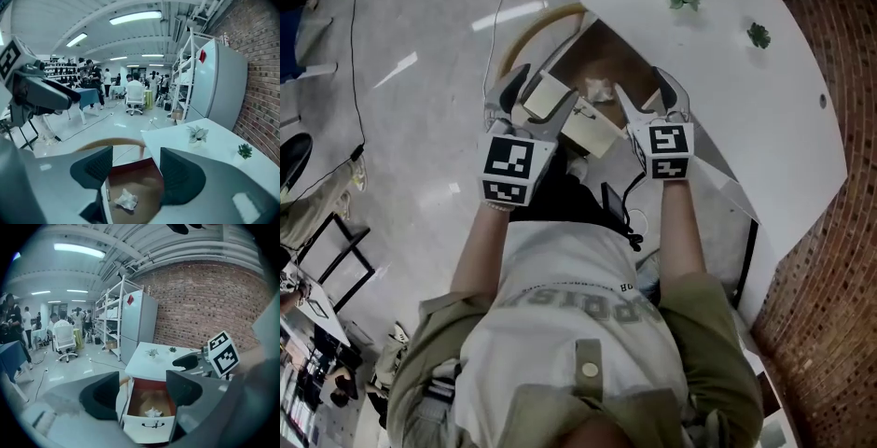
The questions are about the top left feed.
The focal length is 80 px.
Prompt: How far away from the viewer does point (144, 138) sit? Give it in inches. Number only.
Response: 12.6

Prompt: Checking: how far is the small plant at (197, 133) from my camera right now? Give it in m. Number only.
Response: 0.251

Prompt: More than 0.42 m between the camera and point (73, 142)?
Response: yes

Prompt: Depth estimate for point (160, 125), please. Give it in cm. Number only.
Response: 172.0

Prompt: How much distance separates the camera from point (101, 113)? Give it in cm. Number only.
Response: 222.0

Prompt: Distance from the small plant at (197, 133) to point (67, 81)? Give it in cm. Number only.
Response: 507.1

